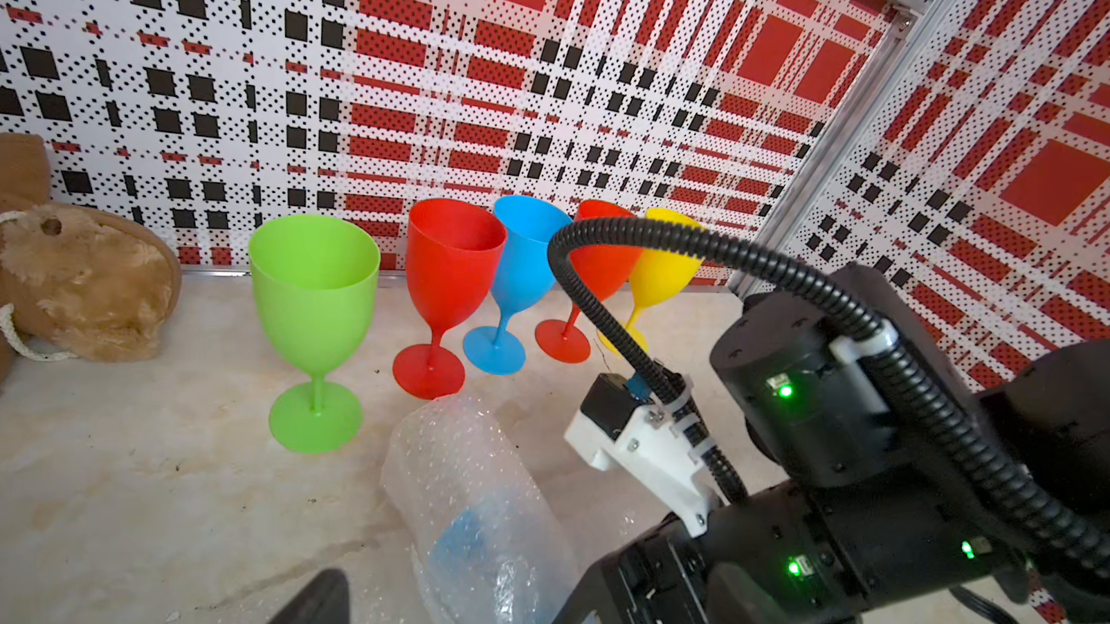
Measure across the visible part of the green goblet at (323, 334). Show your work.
Real size: about 18.6 cm
Edge pixels: (310, 215), (337, 448)
Size in the image = sqrt((337 - 310)^2 + (448 - 215)^2) = 235 px
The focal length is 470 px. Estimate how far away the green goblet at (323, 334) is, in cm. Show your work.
Depth = focal length * real size / size in the image = 470 * 18.6 / 235 = 37.2 cm
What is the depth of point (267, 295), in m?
0.293
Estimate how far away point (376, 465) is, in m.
0.399
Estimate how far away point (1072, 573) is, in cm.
13.2
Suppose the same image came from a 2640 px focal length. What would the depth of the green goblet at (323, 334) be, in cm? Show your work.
Depth = focal length * real size / size in the image = 2640 * 18.6 / 235 = 209.0 cm
